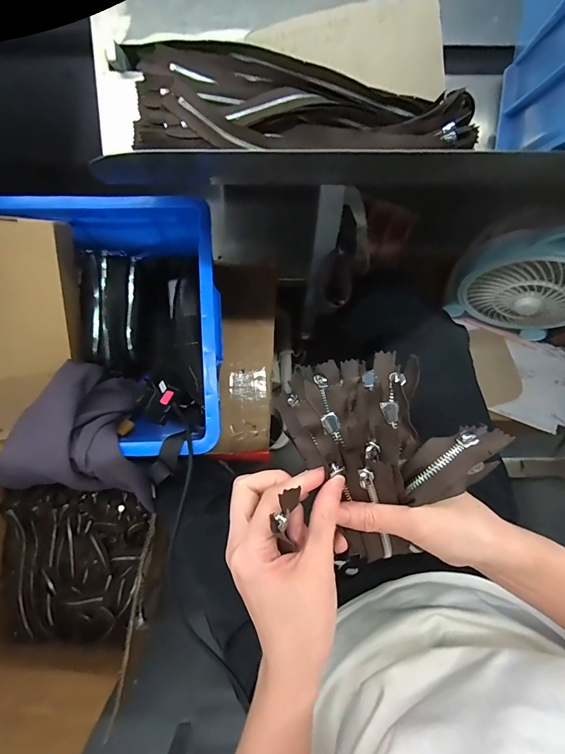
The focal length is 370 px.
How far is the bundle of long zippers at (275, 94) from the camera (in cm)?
39.8
